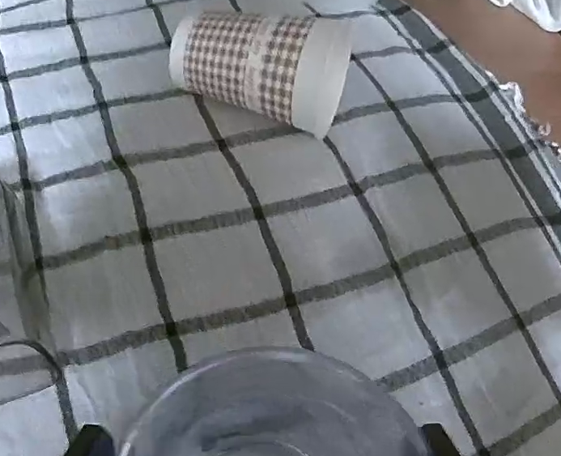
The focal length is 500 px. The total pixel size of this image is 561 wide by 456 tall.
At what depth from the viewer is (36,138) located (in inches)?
10.65

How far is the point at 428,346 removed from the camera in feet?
0.77

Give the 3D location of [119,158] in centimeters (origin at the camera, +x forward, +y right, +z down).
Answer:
(27.0, -9.0, -4.1)

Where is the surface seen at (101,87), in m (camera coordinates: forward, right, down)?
(0.300, -0.114, -0.094)

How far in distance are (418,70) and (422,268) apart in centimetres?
17.3

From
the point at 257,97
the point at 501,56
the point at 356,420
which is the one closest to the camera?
the point at 356,420

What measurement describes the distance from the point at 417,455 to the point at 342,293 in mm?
154

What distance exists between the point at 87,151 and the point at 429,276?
0.20m

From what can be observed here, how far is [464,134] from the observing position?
1.061 feet

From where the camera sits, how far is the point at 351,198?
0.28 meters

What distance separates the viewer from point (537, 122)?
0.36m

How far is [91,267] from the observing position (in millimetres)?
231

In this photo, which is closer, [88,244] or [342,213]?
[88,244]

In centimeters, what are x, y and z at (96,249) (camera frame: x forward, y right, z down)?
(23.7, -9.1, 0.9)

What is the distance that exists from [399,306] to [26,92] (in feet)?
0.87

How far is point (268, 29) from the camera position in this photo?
25.6cm

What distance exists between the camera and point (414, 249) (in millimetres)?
264

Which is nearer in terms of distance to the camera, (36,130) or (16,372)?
(16,372)

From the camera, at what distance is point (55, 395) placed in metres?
0.19

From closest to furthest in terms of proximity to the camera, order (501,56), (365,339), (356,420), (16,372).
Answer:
(356,420)
(16,372)
(365,339)
(501,56)

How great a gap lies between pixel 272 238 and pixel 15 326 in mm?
135

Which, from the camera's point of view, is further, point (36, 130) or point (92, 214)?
point (36, 130)
